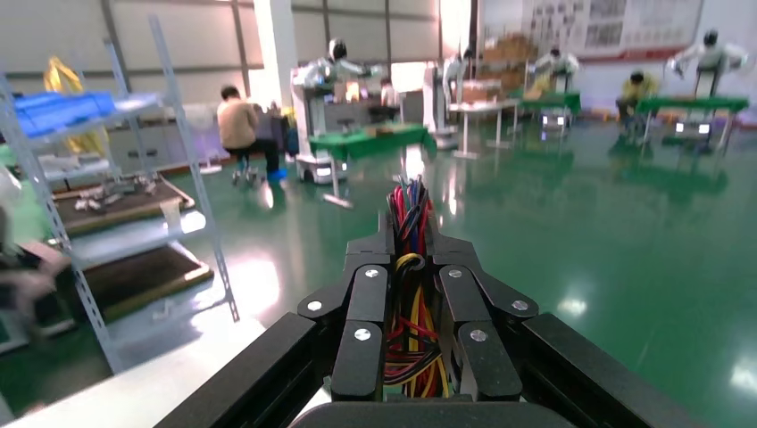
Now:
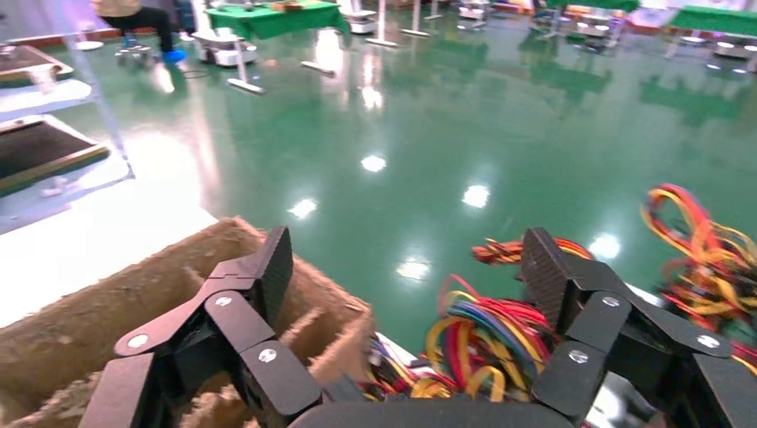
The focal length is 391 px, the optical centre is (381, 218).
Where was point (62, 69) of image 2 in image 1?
[187, 201]
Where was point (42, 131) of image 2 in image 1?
[164, 254]
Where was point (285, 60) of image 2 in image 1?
[373, 174]
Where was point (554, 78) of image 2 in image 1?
[653, 181]
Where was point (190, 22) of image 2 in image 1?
[294, 146]
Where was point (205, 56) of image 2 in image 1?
[304, 174]
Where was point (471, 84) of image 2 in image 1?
[558, 190]
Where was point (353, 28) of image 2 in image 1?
[438, 145]
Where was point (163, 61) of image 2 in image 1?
[268, 180]
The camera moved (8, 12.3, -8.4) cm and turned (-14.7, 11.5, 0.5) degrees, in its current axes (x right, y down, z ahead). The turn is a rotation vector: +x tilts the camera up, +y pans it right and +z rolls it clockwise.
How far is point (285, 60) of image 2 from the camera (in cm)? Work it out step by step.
Match in image 1: (373, 174)
Lens distortion: small
Without the rotation = (373, 174) rotated by (14.7, -11.5, -0.5) degrees = (289, 64)
Disparity in x = 289 − 285 = 4 px, too small to triangulate
Estimated depth ≈ 473.1 cm
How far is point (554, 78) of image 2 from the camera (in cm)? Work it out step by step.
Match in image 1: (653, 181)
Lens distortion: small
Without the rotation = (653, 181) rotated by (14.7, -11.5, -0.5) degrees = (560, 83)
Disparity in x = 560 − 554 = 6 px, too small to triangulate
Estimated depth ≈ 431.1 cm
